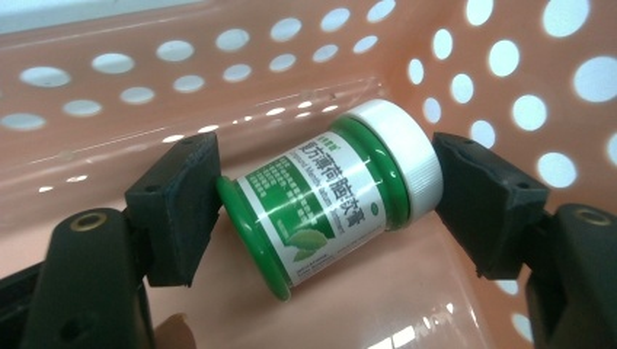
Find the green jar and give the pixel. (Use n/a if it's out of view.)
=> (331, 192)
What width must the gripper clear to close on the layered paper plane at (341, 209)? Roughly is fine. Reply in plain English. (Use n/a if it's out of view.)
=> n/a
